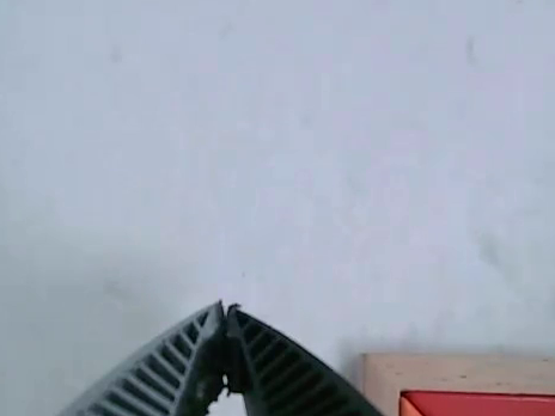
Operator: Compute the depth of the spot at pixel 371,146 in camera coordinates.
Robot: 17.6 centimetres.
Operator: Compute the depth of the spot at pixel 95,41 in camera coordinates.
Robot: 18.1 centimetres.
Operator: Compute the depth of the spot at pixel 156,170 in camera coordinates.
Robot: 16.9 centimetres.
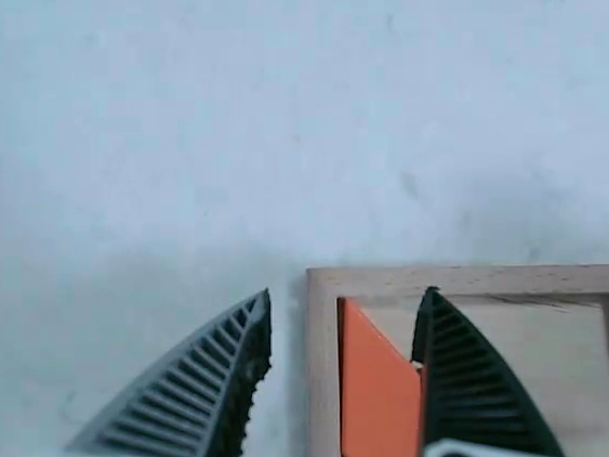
Operator: Compute the depth of the spot at pixel 571,11 in camera coordinates.
Robot: 20.9 centimetres.
Operator: Compute the depth of the spot at pixel 397,310 in camera coordinates.
Robot: 16.9 centimetres.
Operator: Compute the depth of the spot at pixel 442,117 in camera coordinates.
Robot: 19.2 centimetres.
